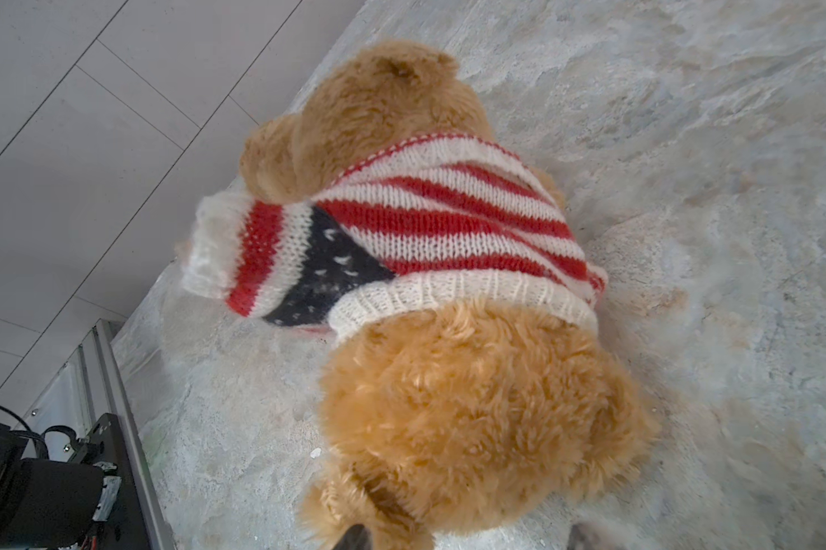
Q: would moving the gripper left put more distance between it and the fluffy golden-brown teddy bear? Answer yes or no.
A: no
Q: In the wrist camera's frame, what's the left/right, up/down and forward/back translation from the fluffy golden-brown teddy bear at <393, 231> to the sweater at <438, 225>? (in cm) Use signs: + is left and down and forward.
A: -1.5, -0.3, +0.4
